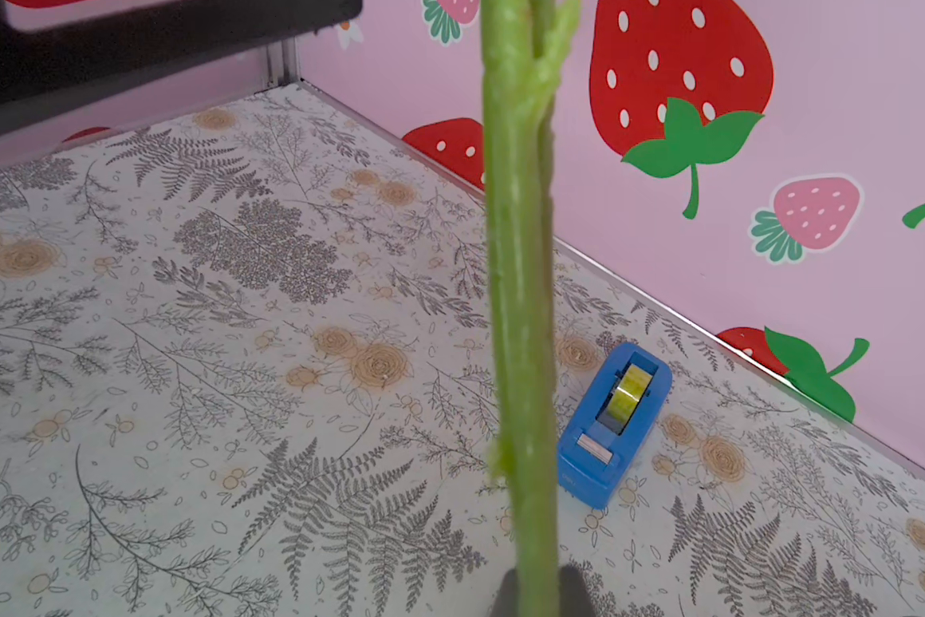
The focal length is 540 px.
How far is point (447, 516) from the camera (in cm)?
36.2
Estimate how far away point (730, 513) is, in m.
0.417
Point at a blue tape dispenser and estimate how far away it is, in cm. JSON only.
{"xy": [608, 429], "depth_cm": 39.2}
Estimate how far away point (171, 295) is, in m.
0.425
